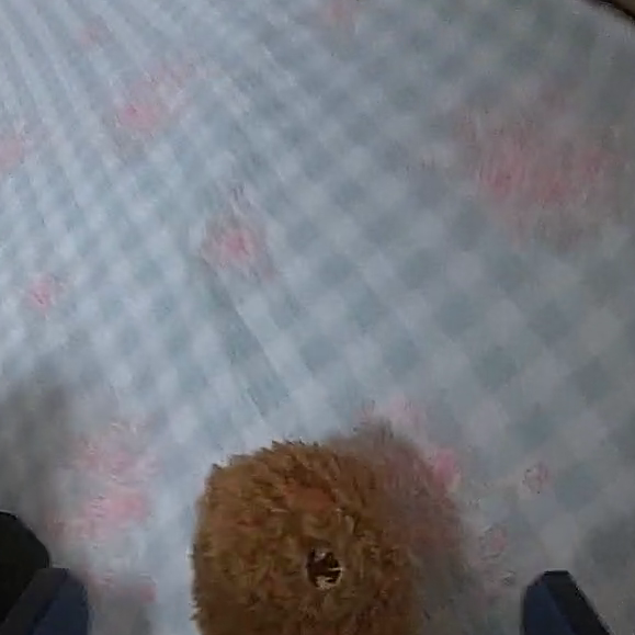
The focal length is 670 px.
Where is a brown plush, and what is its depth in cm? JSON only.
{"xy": [307, 613], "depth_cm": 12.4}
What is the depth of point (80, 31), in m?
0.311
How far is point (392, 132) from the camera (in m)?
0.199
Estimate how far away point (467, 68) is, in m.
0.190
